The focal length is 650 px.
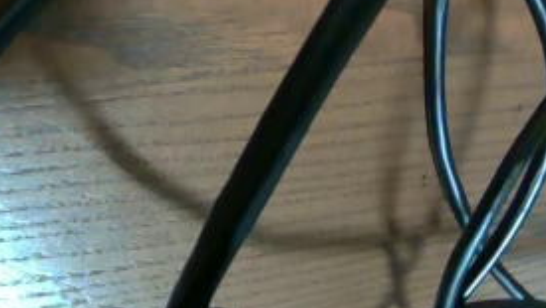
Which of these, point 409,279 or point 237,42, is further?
point 409,279

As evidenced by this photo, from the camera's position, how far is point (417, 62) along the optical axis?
0.570ft

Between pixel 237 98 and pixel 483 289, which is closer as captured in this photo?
pixel 237 98

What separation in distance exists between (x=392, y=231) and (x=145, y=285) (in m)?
0.076

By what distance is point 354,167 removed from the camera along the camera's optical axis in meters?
0.174

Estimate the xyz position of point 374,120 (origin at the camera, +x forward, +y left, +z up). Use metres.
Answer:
(0.172, -0.025, 0.009)

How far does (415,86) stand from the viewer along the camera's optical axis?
0.176m

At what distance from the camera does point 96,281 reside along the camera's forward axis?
142 mm

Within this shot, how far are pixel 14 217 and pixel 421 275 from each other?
129 mm

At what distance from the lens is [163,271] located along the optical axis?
0.152 metres

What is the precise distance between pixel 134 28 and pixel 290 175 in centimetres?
5.8

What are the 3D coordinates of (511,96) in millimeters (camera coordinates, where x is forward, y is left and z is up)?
(200, -68, 17)

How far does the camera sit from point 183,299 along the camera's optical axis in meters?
0.083

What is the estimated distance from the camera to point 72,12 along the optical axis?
11.7cm

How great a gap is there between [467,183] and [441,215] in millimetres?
12

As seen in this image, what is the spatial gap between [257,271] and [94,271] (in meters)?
0.045

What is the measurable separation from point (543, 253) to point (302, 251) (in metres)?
0.108

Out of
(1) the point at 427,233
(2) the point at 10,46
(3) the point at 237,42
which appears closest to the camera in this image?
(2) the point at 10,46

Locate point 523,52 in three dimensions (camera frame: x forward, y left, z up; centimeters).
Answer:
(19.6, -7.0, 2.9)

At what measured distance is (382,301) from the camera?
0.660 feet

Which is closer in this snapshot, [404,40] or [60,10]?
[60,10]

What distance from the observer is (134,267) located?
14.7 cm

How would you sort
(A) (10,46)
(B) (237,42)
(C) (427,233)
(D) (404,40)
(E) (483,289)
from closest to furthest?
(A) (10,46) → (B) (237,42) → (D) (404,40) → (C) (427,233) → (E) (483,289)
